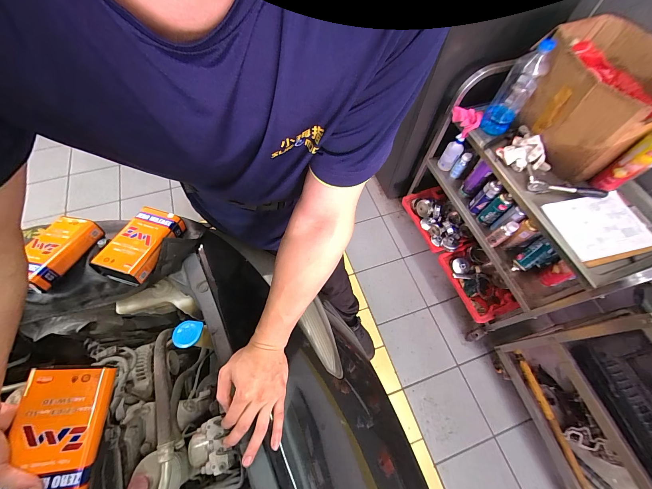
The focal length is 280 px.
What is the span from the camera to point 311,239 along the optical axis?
385mm

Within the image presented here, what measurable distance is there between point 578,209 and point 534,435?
38.64 inches

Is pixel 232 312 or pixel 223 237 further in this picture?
pixel 223 237

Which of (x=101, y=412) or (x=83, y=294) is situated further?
(x=83, y=294)

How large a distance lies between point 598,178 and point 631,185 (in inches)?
8.39

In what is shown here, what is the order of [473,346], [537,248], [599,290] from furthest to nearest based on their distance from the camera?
[473,346] > [537,248] > [599,290]

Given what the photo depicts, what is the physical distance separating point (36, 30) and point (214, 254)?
542 mm

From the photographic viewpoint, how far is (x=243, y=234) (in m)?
0.614

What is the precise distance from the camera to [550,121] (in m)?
0.923

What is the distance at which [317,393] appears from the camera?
63.8 centimetres

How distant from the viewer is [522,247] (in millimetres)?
1117

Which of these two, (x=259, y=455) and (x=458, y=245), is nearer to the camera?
(x=259, y=455)

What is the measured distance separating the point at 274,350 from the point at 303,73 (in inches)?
17.09

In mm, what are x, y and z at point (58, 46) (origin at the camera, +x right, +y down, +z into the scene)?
(-184, -137, 191)

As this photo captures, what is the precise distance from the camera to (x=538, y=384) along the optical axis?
1230mm

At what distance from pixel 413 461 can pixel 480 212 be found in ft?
3.253

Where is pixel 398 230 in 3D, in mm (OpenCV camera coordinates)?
(447, -85, 1710)

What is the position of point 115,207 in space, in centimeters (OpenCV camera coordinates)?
(-131.5, -23.1, 173.0)

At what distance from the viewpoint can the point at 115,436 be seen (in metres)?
0.542

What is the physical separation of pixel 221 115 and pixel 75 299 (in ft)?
2.364

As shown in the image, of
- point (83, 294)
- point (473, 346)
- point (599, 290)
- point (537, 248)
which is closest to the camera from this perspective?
point (83, 294)

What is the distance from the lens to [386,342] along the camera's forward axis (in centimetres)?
141.6

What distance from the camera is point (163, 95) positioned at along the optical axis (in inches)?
8.78
